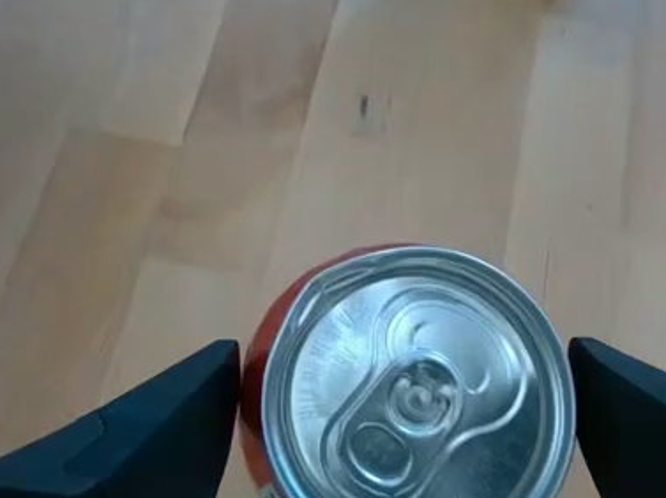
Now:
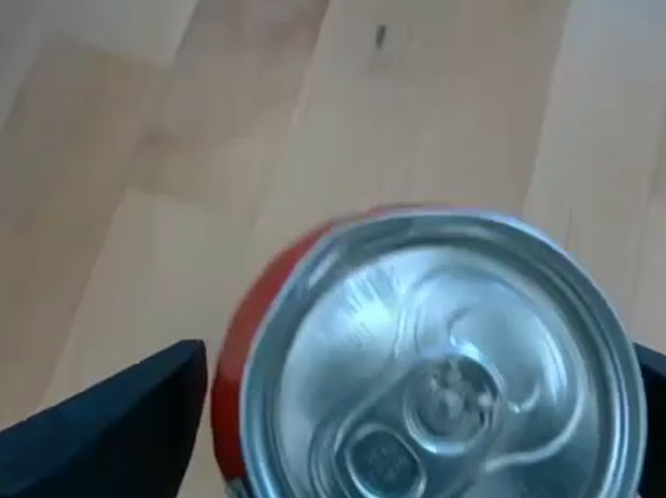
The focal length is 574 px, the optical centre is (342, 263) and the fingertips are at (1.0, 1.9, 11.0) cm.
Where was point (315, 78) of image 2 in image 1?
[308, 145]
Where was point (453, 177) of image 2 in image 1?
[438, 222]
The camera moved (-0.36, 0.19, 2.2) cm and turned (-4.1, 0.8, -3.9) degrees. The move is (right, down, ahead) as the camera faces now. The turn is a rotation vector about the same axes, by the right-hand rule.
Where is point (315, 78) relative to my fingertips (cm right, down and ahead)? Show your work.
Same point in image 1: (308, 145)
Lens distortion: small
Corrected for the turn = (308, 145) rotated by (4.1, -0.8, 3.9) degrees = (309, 99)
Shift in y = 99 - 78 = 21 px
Pixels from centre = 99 - 263 = -164 px
Depth = (focal length * move down - pixels from centre * move ahead) / shift = (574 * 0.19 - (-164) * 2.2) / 21 = (109.06 - (-360.8)) / 21 = 469.86 / 21 = 22.4 cm
Right of the camera = (x - centre x) * depth / focal length = (315 - 342) * 22.4 / 574 = -1.1 cm
Down from the camera = (y - centre y) * depth / focal length = (78 - 263) * 22.4 / 574 = -7.2 cm
Offset = (right, down, depth) - fingertips = (-1.1, -7.2, 22.4) - (1.0, 1.9, 11.0) = (-2.1, -9.1, 11.4) cm
Between the fingers? no
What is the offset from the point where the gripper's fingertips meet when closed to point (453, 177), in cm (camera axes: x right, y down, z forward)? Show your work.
Same point in image 1: (438, 222)
Lens distortion: small
Corrected for the turn = (438, 222) rotated by (4.1, -0.8, 3.9) degrees = (434, 187)
Shift in x = 434 - 453 = -19 px
Pixels from centre = 434 - 342 = 92 px
Depth = (focal length * move right - pixels from centre * move ahead) / shift = (574 * (-0.36) - 92 * 2.2) / (-19) = (-206.64 - 202.4) / (-19) = -409.04 / (-19) = 21.5 cm
Right of the camera = (x - centre x) * depth / focal length = (453 - 342) * 21.5 / 574 = 4.2 cm
Down from the camera = (y - centre y) * depth / focal length = (177 - 263) * 21.5 / 574 = -3.2 cm
Offset = (right, down, depth) - fingertips = (4.2, -3.2, 21.5) - (1.0, 1.9, 11.0) = (3.2, -5.1, 10.5) cm
Between the fingers? no
